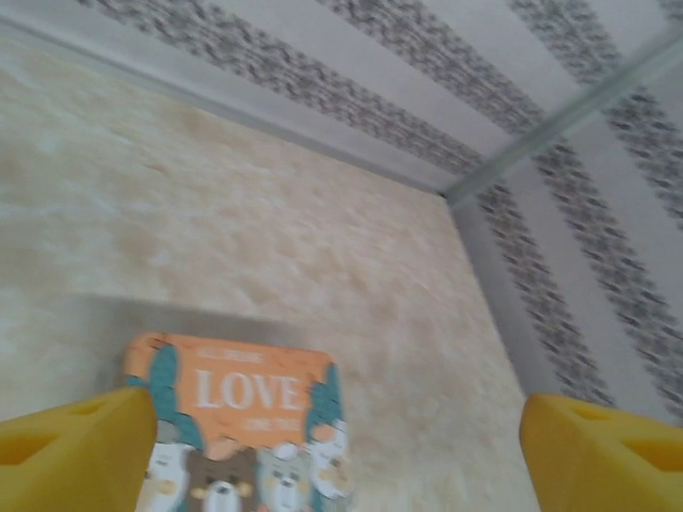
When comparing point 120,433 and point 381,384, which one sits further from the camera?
point 381,384

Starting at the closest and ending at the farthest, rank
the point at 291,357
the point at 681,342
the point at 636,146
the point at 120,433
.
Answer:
the point at 120,433, the point at 291,357, the point at 681,342, the point at 636,146

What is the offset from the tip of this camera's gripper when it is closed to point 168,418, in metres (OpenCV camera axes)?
(-0.104, 0.065, 0.166)

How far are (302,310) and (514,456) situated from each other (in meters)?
0.400

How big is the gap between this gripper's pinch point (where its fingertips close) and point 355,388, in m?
0.395

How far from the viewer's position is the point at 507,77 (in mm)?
670

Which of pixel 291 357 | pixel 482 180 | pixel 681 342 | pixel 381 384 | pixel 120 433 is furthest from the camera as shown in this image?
pixel 482 180

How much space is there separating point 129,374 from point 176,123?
1.077 feet

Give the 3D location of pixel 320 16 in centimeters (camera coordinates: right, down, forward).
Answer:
(-1.7, -29.5, 50.6)

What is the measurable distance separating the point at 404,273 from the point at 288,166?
236 mm

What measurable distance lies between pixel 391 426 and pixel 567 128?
637 millimetres

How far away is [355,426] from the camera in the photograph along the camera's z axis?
0.447 metres

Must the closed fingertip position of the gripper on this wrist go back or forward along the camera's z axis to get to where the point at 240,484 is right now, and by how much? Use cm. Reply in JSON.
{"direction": "forward", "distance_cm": 17.5}

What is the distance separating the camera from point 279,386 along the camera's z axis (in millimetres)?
322

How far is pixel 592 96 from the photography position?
2.392 ft

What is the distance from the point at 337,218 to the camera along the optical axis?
1.973 feet

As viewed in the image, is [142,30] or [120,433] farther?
[142,30]

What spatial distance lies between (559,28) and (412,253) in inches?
15.47

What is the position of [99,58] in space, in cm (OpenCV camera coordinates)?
(-26.6, -22.8, 47.1)

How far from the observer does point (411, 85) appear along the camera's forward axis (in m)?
0.641

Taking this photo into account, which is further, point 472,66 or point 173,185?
point 472,66

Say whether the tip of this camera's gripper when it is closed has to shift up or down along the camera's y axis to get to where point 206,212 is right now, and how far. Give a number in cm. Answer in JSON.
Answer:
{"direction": "up", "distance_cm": 8.5}

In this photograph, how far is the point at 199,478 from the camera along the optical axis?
0.836 ft

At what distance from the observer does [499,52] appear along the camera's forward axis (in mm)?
624

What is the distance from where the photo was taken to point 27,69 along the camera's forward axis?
392 millimetres

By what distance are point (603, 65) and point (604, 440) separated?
817 mm

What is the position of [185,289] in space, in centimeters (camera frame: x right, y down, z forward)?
(-14.0, 2.8, 39.3)
